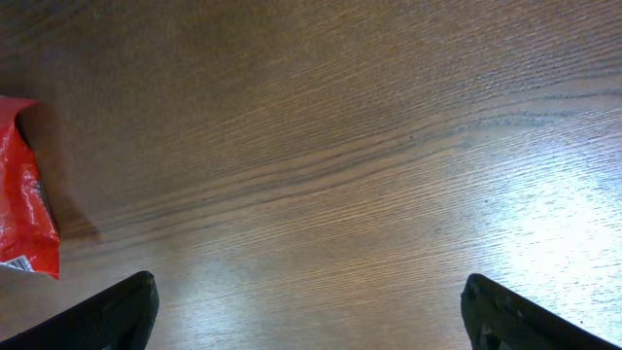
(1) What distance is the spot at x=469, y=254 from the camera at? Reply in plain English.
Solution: From the lens, the spot at x=469, y=254 is about 0.229 m away.
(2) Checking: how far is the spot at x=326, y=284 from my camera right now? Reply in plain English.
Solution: Measured from the camera, the spot at x=326, y=284 is 0.258 m away.
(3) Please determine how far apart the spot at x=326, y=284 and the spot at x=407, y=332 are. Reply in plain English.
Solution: The real-world distance between the spot at x=326, y=284 and the spot at x=407, y=332 is approximately 0.080 m.
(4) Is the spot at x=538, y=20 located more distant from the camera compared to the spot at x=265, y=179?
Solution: No
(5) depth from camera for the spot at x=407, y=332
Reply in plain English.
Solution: In this image, the depth of the spot at x=407, y=332 is roughly 0.261 m.
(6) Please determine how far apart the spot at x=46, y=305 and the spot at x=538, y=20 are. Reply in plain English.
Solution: Straight-line distance, the spot at x=46, y=305 to the spot at x=538, y=20: 0.485 m.
